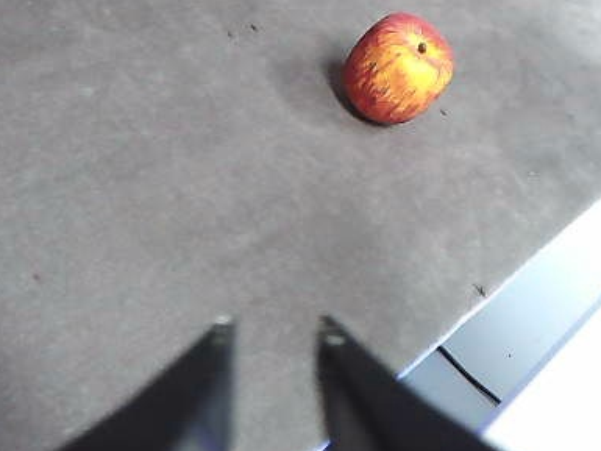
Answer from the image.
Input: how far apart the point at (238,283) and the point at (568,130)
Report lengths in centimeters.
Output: 38.6 centimeters
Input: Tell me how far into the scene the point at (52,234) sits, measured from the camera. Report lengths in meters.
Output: 0.357 meters
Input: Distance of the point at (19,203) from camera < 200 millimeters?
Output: no
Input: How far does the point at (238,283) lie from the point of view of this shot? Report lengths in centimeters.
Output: 39.2 centimeters
